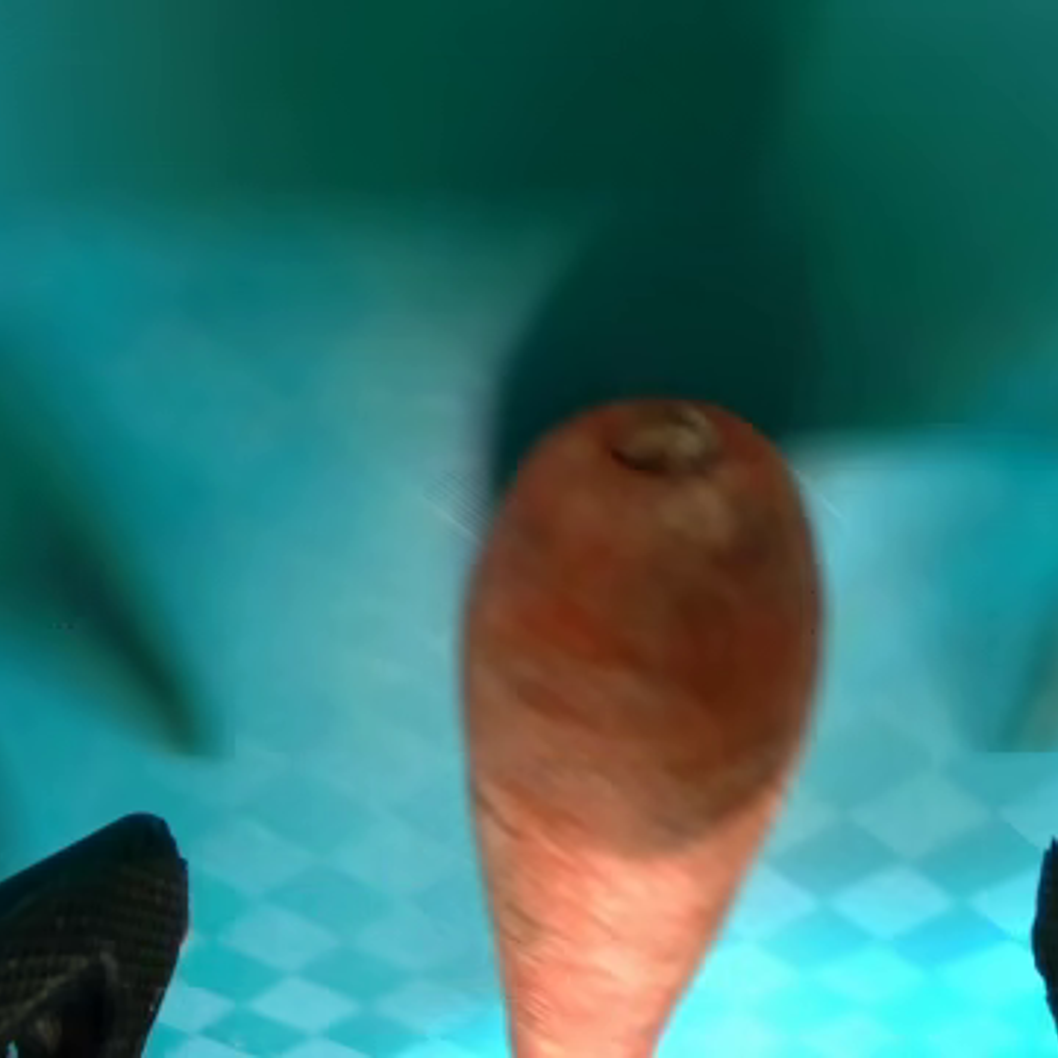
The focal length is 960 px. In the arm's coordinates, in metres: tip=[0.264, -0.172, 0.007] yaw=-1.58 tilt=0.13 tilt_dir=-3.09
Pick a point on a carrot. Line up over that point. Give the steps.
Carrot: at (642, 642)
Going straight down, the gripper lands at: (606, 871)
Error right in the image ≈ 0.002 m
Error up in the image ≈ 0.040 m
Image right, in the arm's axes = (cos(yaw), sin(yaw)) = (cos(-1.58), sin(-1.58)) = (-0.009, -1.000)
Image up, in the arm's axes = (-sin(yaw), cos(yaw)) = (1.000, -0.009)
Move = error right · image right + error up · image up = 0.002 · (-0.009, -1.000) + 0.040 · (1.000, -0.009) = (0.040, -0.002) m
Target = tip + move = (0.264, -0.172) + (0.040, -0.002) = (0.304, -0.174) m
Length of the move = √(0.040² + (-0.002)²) = 0.040 m
Lined up to begin with (within 0.02 m)? 0.040 ≥ 0.02, so no
